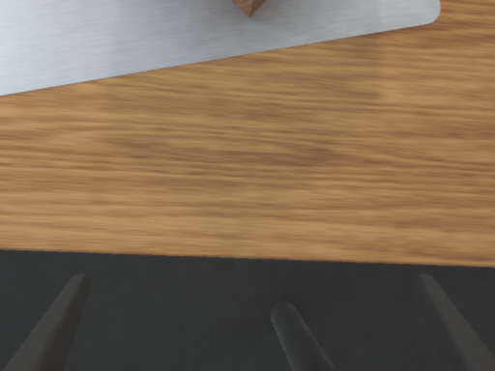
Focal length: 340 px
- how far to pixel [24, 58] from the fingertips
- 25.0 centimeters
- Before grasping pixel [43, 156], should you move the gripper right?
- no
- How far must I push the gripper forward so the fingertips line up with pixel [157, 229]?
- 10.8 centimeters
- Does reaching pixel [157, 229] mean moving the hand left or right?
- left
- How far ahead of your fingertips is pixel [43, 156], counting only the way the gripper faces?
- 13.9 centimeters
